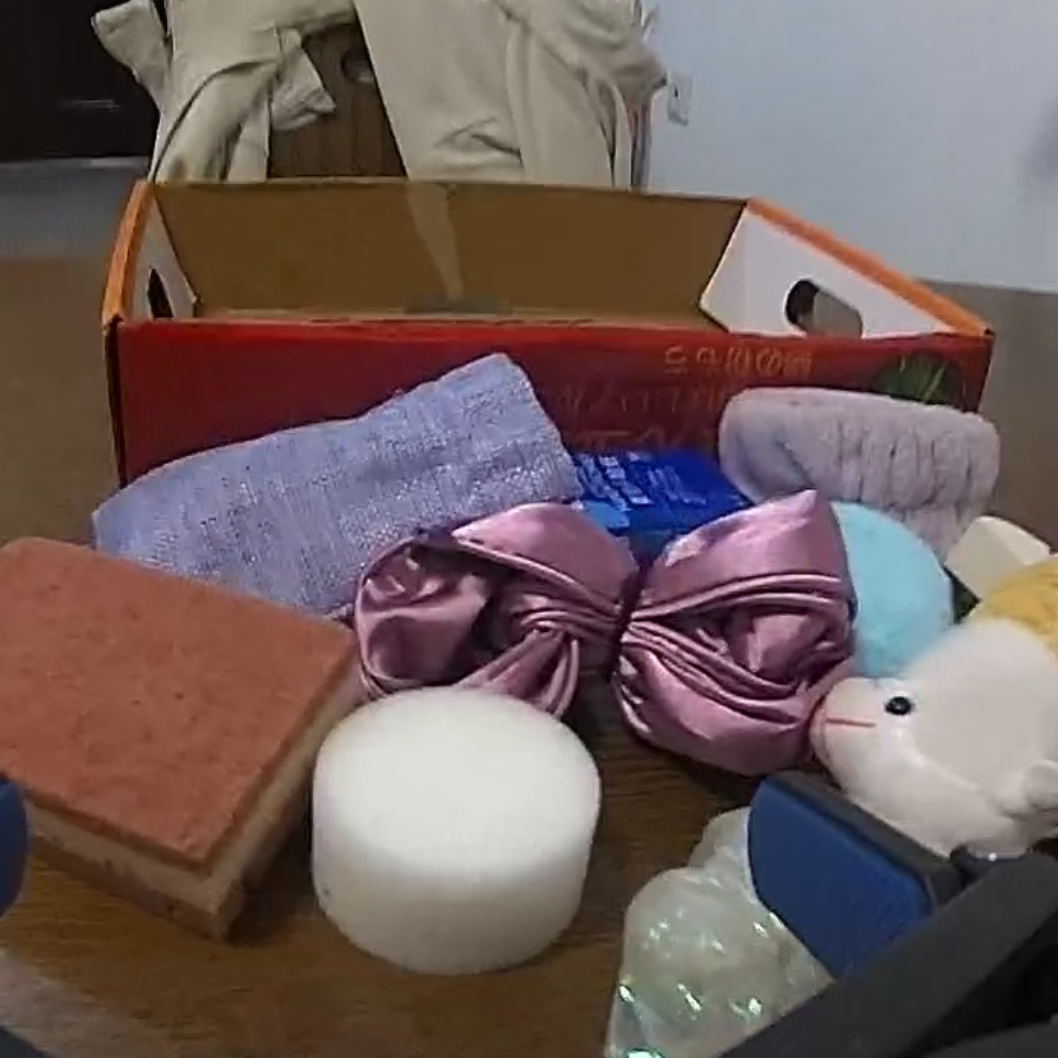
Assuming they are the same real size, which would fill more of this camera's frame, the purple satin bow at [596, 614] or the iridescent ball at [703, 956]?
(a) the purple satin bow
(b) the iridescent ball
-> b
Setting something down next to the purple satin bow at [596, 614] but not between the brown sponge block at [111, 709] and the purple satin bow at [596, 614], which side of the purple satin bow at [596, 614] should it go, left or right?
(a) left
(b) right
-> b
A vertical partition drawn in the image halfway between the iridescent ball at [703, 956] and the white foam puck at [453, 832] splits the picture in two. Which part holds the white foam puck at [453, 832]: right or left?
(a) right
(b) left
-> b
Towing the iridescent ball at [703, 956] and the purple satin bow at [596, 614] away from the lens together, is the purple satin bow at [596, 614] the trailing one?
(a) yes
(b) no
-> b
Wedging a spacer between the iridescent ball at [703, 956] and the white foam puck at [453, 832], should it be placed just left or right of the iridescent ball at [703, 956] in the image?
(a) left
(b) right
-> a
